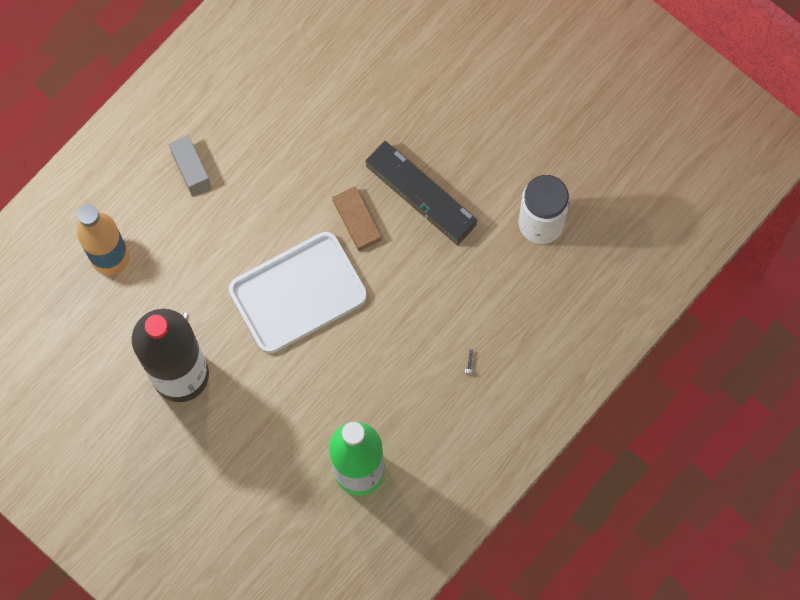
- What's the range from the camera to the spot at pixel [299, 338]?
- Estimated at 10.8 feet.
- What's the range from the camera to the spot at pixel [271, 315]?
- Estimated at 10.9 feet.
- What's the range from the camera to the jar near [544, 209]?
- Estimated at 10.5 feet.
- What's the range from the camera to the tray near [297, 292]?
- Estimated at 10.9 feet.
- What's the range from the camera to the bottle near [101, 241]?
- Estimated at 10.4 feet.
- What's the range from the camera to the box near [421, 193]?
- Estimated at 10.9 feet.
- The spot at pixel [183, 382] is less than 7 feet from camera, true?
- No
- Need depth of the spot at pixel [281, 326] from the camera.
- I'd estimate 10.8 feet.
